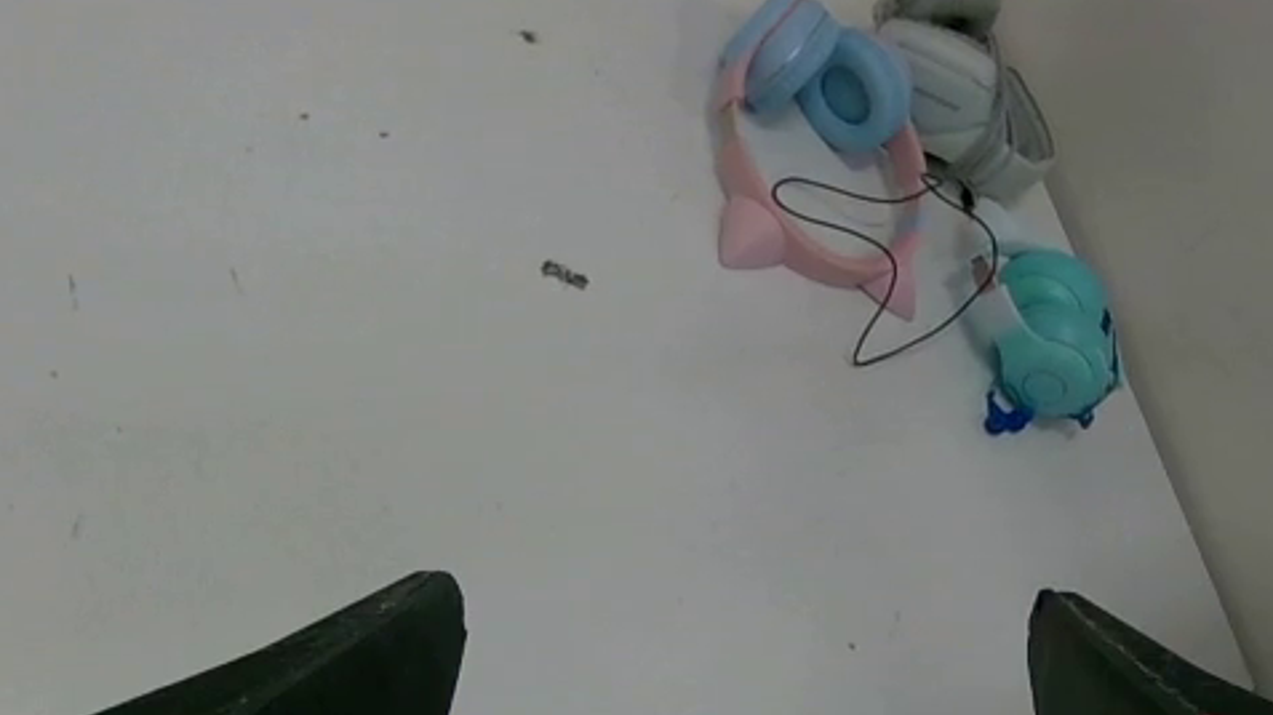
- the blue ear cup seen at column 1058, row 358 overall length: 0.13 m
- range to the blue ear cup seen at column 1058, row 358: 0.77 m
